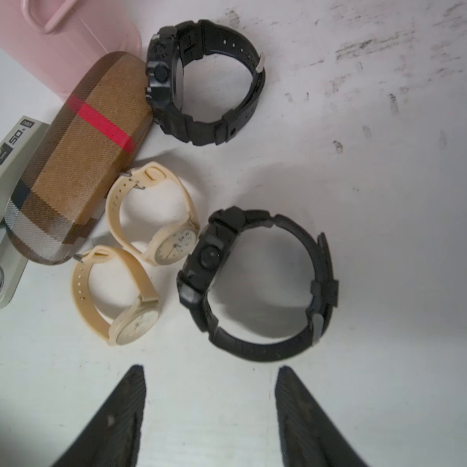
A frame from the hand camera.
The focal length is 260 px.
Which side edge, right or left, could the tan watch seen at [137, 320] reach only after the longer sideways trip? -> right
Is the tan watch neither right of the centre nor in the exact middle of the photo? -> yes
